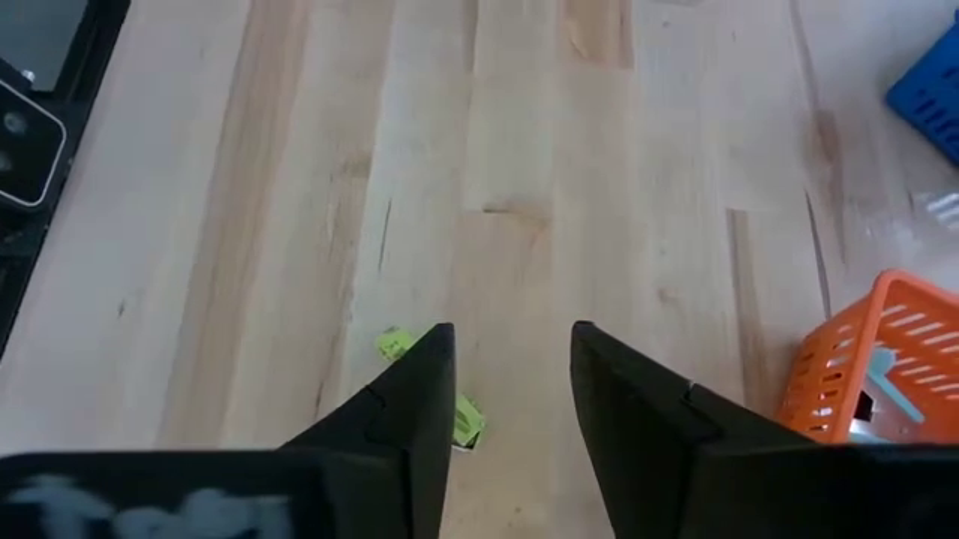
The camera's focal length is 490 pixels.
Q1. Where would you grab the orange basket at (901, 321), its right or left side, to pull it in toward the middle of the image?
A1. Left.

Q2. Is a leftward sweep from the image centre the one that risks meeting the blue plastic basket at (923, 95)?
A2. No.

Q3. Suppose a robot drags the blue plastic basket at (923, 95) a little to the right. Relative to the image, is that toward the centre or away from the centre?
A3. Away from the centre.

